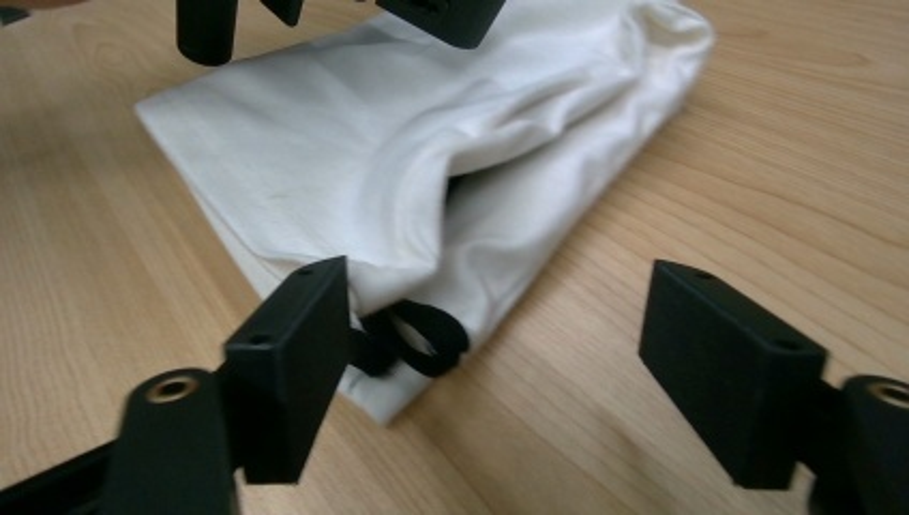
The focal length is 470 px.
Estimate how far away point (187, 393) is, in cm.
6.3
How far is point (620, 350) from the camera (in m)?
0.129
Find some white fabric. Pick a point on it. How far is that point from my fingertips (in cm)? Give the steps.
Where the fingertips would meet: at (490, 284), depth ≈ 11.2 cm
White fabric: at (316, 140), depth ≈ 18.4 cm
Forward = object depth − fingertip depth = 18.4 − 11.2 = 7.2 cm
Right of the fingertips ≈ -6.3 cm
Down from the fingertips ≈ -5.2 cm
Straight-line distance = √(forward² + right² + down²) = √(7.2² + (-6.3)² + (-5.2)²) = 10.9 cm
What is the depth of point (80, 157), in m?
0.232
